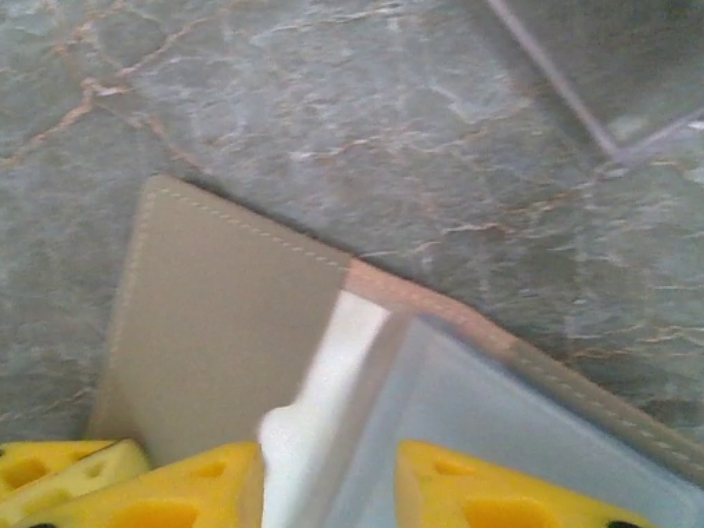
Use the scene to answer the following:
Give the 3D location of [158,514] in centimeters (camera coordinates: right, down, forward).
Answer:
(-2.6, 3.4, 7.1)

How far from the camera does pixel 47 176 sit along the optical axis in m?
0.16

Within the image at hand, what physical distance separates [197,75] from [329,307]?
0.07 m

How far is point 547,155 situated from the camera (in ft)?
0.39

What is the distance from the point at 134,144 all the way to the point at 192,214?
0.03 meters

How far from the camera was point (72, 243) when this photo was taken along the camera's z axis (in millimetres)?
158

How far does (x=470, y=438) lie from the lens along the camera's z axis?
0.431 ft

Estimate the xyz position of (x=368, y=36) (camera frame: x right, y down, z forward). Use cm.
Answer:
(0.4, -5.3, 12.5)

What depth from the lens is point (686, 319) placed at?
0.12 m

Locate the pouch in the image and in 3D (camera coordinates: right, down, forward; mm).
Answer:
(210, 308), at (-39, 12, 147)

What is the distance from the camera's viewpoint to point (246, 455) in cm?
8.3

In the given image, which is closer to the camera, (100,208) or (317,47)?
(317,47)

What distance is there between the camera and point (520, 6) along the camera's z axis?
0.11 m

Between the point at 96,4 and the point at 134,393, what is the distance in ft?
0.36

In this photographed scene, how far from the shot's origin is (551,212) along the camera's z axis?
0.390 ft

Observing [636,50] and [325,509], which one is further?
[325,509]
